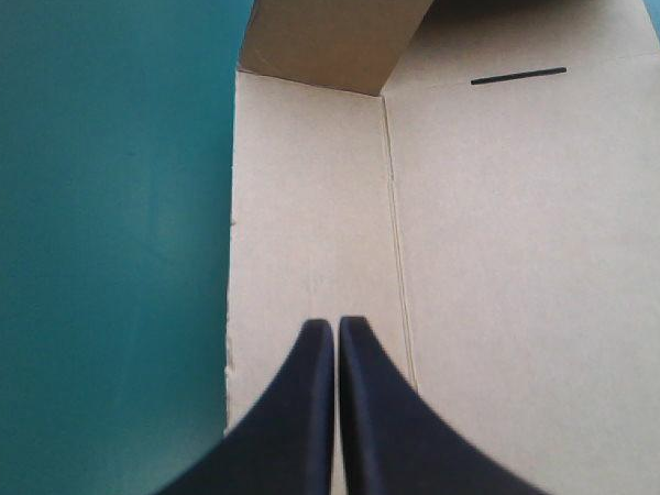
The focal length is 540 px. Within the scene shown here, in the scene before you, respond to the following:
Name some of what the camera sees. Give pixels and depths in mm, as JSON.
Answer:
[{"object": "panel", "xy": [312, 219], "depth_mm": 315}]

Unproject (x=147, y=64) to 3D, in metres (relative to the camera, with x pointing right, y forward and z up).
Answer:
(-0.130, 0.384, 0.131)

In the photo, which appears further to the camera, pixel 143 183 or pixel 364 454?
pixel 143 183

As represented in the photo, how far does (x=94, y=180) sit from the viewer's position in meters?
0.36

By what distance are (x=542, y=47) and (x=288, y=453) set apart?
34.6 cm

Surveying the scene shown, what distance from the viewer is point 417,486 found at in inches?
2.45

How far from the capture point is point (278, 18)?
0.997 ft

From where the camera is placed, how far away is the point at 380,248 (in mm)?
313

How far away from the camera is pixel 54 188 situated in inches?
14.07

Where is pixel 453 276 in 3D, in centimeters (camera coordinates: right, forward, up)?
(6.8, 30.2, -1.6)

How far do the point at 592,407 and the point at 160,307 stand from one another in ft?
0.77

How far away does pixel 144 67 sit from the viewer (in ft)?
1.26

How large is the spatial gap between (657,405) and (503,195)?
0.13 meters

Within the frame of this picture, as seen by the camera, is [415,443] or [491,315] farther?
[491,315]

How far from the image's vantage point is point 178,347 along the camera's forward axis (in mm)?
310

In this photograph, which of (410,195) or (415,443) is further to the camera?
(410,195)

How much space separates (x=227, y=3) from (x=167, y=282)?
0.21 m

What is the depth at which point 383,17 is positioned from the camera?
1.004ft
